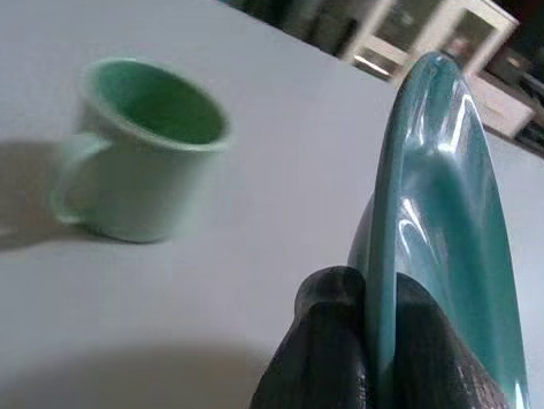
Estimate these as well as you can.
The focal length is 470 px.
Prompt: In the real world, how long is the light green mug at column 146, row 151? Use a full sentence.
Response: The estimate for the length of the light green mug at column 146, row 151 is 11 cm.

Prompt: what's the real distance the light green mug at column 146, row 151 to the teal plate at column 441, row 198
Use a full sentence.
Response: The real-world distance between the light green mug at column 146, row 151 and the teal plate at column 441, row 198 is approximately 15 cm.

